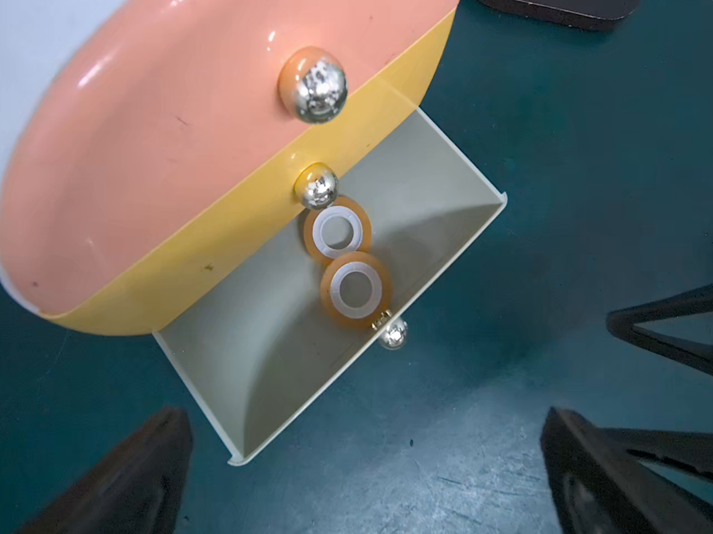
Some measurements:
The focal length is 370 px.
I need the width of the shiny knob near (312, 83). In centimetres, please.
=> 2.1 centimetres
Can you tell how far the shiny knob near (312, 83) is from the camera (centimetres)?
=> 11.4 centimetres
